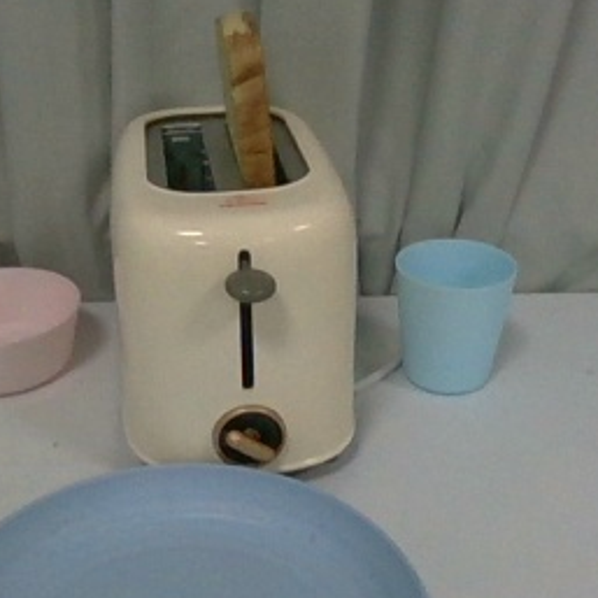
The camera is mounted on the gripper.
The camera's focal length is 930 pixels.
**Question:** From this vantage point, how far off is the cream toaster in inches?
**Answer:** approx. 17.6 in

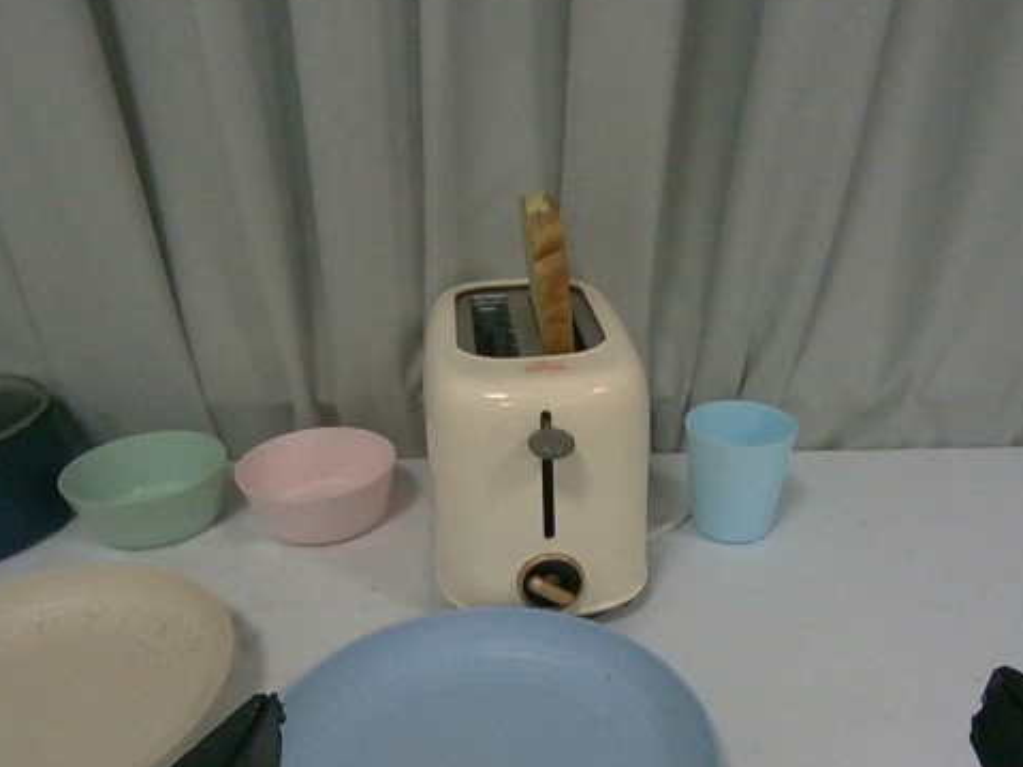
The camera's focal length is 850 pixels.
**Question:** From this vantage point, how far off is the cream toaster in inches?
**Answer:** approx. 17.6 in

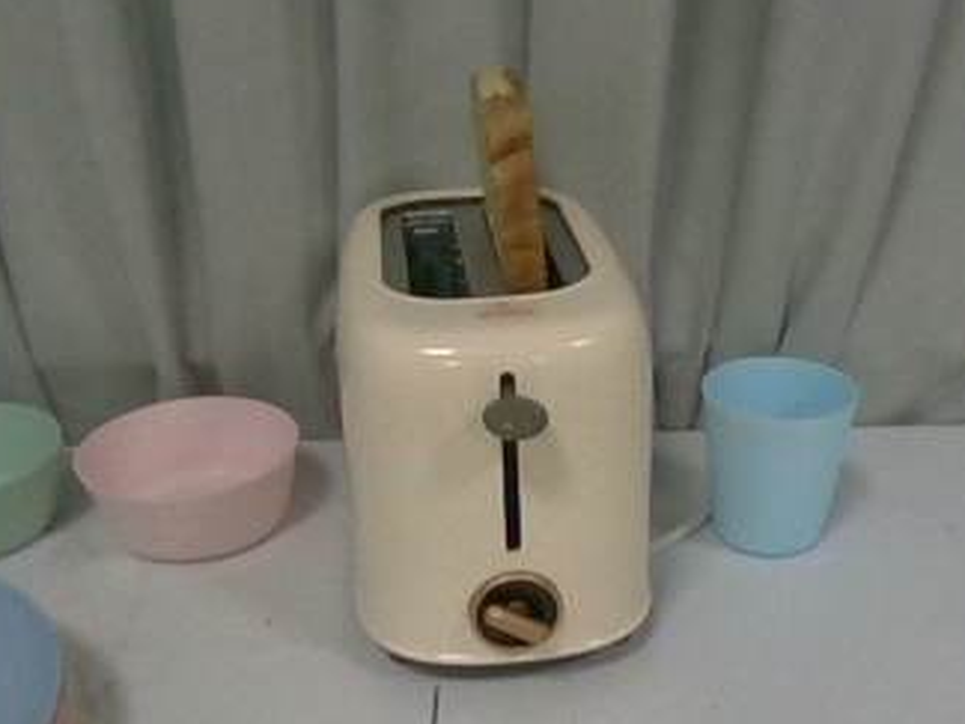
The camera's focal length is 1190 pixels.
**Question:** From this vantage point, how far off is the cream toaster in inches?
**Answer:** approx. 17.2 in

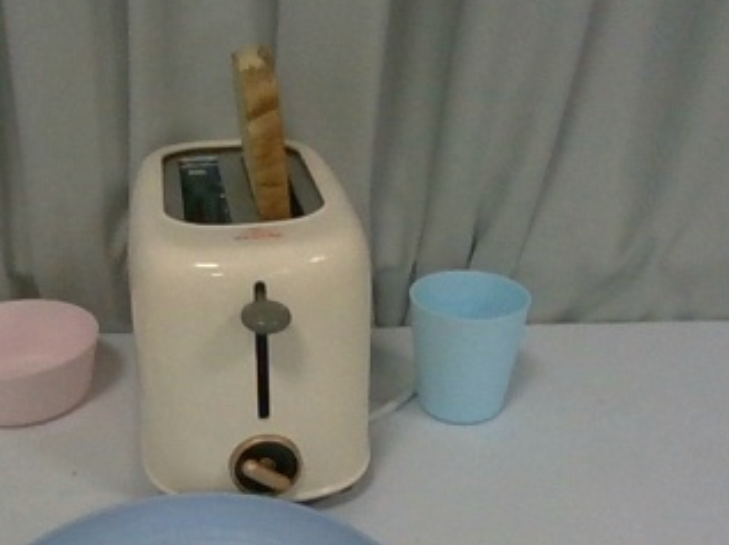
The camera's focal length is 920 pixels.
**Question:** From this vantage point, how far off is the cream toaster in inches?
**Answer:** approx. 17.7 in

